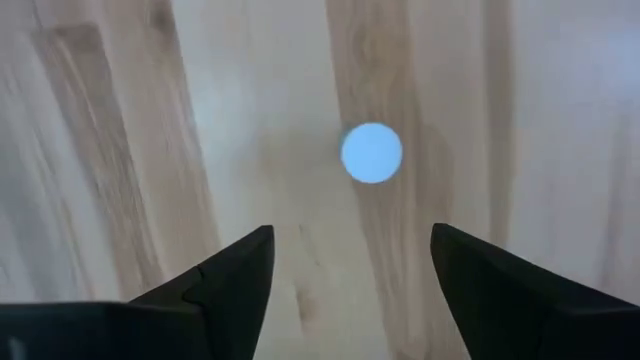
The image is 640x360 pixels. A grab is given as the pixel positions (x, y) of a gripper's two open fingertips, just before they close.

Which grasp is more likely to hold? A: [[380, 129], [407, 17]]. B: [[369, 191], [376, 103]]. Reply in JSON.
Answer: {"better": "B", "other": "finger_hits_object"}

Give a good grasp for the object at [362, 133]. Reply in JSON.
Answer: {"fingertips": [[335, 183], [390, 107]]}

